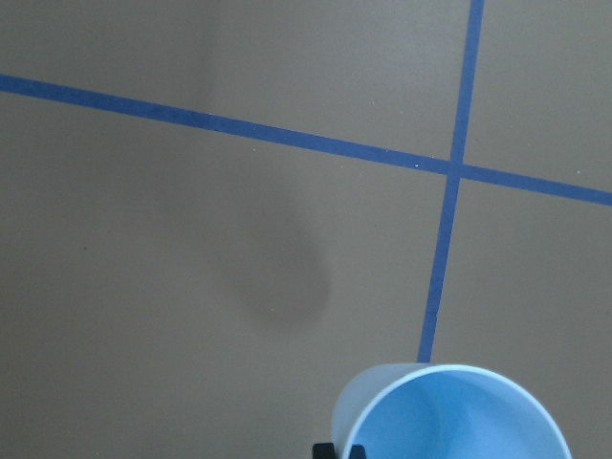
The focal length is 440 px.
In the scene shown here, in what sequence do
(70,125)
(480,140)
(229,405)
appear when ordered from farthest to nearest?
1. (480,140)
2. (229,405)
3. (70,125)

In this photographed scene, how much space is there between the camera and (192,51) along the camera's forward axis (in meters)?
0.28

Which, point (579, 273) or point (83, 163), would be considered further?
point (579, 273)

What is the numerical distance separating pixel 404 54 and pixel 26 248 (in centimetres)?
27.4

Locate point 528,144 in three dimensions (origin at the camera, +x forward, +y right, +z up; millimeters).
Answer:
(324, 162, 63)

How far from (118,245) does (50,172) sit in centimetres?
5.9

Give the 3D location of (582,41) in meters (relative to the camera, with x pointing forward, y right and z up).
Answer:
(0.328, 0.206, 0.141)

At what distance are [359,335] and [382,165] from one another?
4.66 inches

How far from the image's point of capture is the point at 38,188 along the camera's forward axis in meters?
0.27

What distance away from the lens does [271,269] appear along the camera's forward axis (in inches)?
11.66

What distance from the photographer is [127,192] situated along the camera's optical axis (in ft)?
0.92

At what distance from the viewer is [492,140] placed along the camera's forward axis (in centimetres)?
31.9

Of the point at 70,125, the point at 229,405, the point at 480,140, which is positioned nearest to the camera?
the point at 70,125

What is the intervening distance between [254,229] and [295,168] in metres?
0.05

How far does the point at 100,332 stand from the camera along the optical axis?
11.01 inches

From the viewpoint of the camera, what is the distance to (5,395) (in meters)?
0.27

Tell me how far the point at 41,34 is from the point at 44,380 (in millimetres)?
211

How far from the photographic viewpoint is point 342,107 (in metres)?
0.30

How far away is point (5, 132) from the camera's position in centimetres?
26.5

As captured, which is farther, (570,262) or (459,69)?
(570,262)

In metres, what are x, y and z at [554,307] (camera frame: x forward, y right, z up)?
(0.333, 0.186, -0.057)

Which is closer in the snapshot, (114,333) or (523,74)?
(114,333)

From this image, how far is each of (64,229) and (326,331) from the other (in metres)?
0.18
